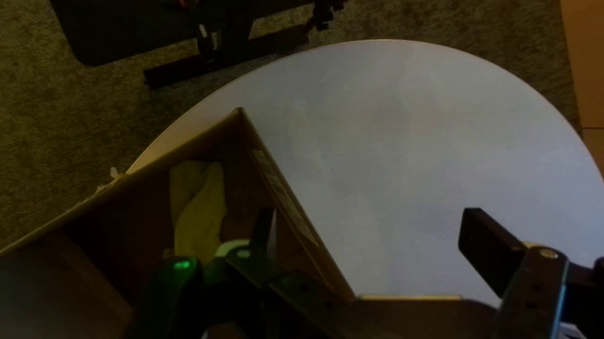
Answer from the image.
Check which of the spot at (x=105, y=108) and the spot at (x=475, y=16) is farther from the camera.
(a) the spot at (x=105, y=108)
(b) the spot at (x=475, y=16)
b
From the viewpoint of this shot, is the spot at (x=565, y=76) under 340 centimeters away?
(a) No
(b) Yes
b
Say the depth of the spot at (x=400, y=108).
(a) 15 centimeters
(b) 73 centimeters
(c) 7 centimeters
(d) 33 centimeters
b
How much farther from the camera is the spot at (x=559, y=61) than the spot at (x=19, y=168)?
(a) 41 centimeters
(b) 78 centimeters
a
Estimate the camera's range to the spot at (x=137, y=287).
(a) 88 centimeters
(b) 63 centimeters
b
